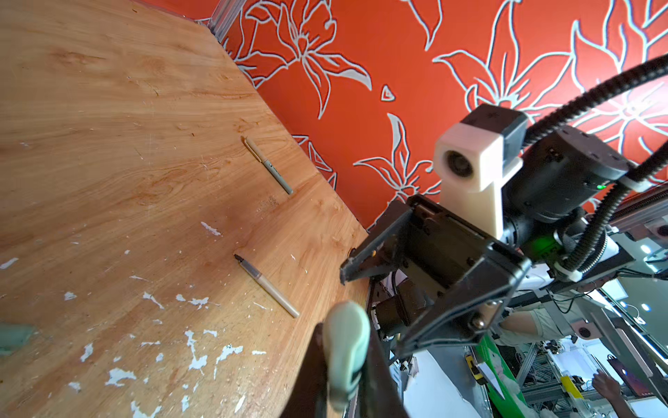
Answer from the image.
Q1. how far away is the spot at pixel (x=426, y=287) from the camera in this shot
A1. 20.8 centimeters.

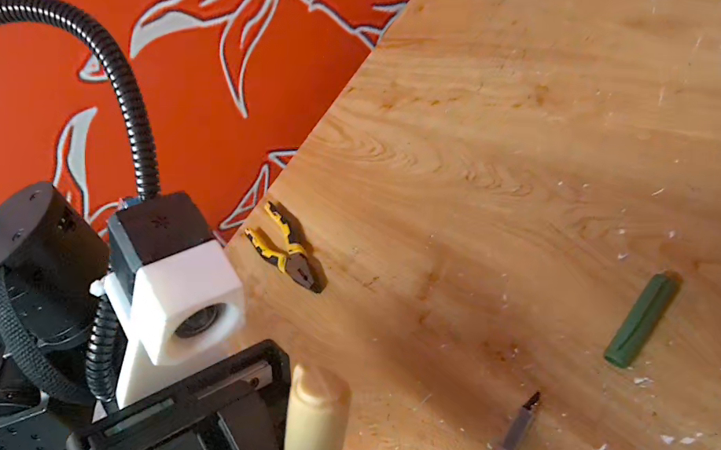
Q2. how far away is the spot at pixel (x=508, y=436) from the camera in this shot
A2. 35.3 centimeters.

